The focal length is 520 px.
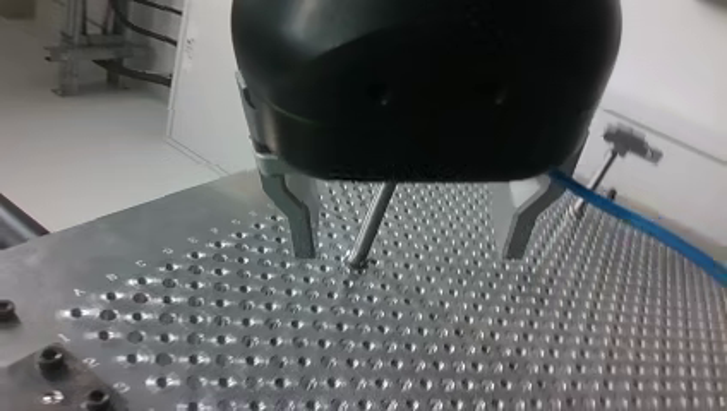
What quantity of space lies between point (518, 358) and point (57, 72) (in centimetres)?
199.7

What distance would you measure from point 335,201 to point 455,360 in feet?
0.60

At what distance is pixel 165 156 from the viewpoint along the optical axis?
1.73 metres

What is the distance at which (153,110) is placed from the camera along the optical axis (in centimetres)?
198.0

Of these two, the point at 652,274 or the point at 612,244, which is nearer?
the point at 652,274

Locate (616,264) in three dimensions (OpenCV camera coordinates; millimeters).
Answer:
(249, 43, 528)

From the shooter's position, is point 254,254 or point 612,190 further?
point 612,190

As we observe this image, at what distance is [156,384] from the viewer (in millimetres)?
244

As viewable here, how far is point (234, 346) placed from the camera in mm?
278

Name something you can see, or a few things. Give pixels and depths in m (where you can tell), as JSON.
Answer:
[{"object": "cable", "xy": [640, 225]}, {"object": "thin upright post", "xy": [372, 221], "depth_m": 0.361}]

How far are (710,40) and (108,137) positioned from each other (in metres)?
1.72

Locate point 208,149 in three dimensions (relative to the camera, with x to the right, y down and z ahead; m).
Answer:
(-0.536, -0.240, 1.735)

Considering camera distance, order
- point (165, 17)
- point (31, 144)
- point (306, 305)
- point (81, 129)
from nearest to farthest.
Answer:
point (306, 305) < point (31, 144) < point (81, 129) < point (165, 17)

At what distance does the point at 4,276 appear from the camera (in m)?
0.27

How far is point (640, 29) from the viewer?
1.24 meters

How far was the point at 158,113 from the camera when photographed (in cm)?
196.7

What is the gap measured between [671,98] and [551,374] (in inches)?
46.25

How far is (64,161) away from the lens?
5.014 feet
